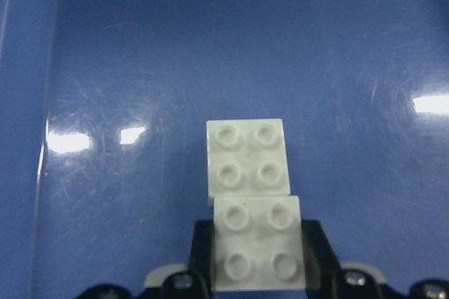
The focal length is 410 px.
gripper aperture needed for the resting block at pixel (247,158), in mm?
32

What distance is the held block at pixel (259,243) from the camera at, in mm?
147

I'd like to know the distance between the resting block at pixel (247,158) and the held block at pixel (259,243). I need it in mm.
33

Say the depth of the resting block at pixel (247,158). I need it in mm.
163

